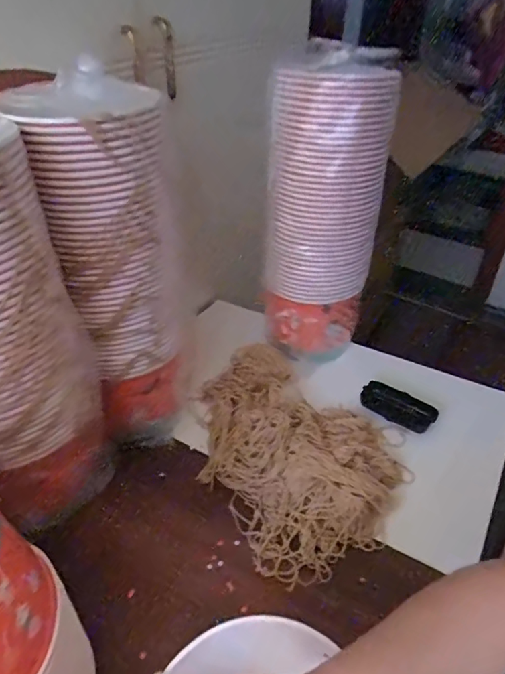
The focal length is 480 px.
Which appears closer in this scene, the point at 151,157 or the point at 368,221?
the point at 151,157

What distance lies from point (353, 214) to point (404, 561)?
455mm

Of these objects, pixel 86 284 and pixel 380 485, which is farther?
pixel 380 485

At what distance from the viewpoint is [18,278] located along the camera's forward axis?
0.41m

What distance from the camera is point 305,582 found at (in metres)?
0.53

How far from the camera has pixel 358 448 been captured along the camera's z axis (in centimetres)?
63.3

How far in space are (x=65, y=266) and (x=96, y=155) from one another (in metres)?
0.13

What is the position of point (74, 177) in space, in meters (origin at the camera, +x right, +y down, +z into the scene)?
(-0.166, -0.149, 0.453)

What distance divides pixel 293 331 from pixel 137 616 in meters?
0.45

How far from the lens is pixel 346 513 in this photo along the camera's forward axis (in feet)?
1.83

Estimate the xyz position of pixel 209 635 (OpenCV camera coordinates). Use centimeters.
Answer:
(-3.3, 22.4, 36.5)

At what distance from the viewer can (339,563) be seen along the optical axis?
0.54 meters

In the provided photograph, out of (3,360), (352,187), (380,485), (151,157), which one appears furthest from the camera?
(352,187)

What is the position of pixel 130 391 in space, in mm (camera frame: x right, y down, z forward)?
(-160, 72, 636)

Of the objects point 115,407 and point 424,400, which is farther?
point 424,400

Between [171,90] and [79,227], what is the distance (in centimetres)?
30.6

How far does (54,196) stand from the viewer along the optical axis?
460 millimetres

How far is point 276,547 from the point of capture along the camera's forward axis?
1.834 ft

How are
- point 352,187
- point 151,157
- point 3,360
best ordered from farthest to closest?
point 352,187, point 151,157, point 3,360

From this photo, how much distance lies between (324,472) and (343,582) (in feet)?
0.39

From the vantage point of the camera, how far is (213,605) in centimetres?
52.0

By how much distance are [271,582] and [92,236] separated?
416 mm

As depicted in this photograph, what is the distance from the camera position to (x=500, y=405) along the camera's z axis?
0.79 m
